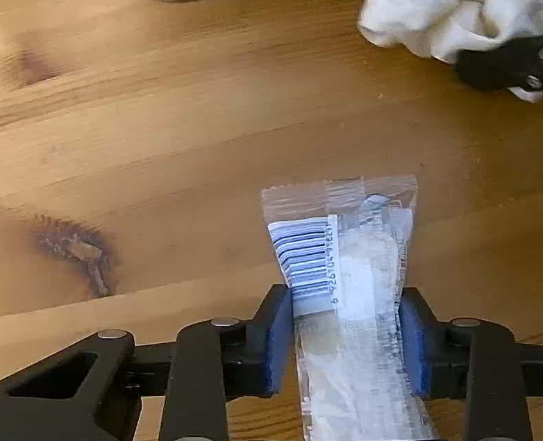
Input: What is the depth value of the surface at (307, 326) in cm?
Output: Around 14.1 centimeters
Input: What is the depth value of the surface at (254, 258) in cm?
Output: Around 17.6 centimeters
Input: What is the depth value of the surface at (345, 44) in cm?
Output: Around 19.5 centimeters
Input: What is the depth value of the surface at (178, 283) in cm?
Output: Around 17.6 centimeters
Input: What is the depth value of the surface at (255, 177) in cm?
Output: Around 18.4 centimeters
Input: What is the depth value of the surface at (335, 120) in cm?
Output: Around 18.8 centimeters
Input: does the camera sit more than 9 centimeters from the surface at (65, 51)
Reply YES or NO.
Output: YES
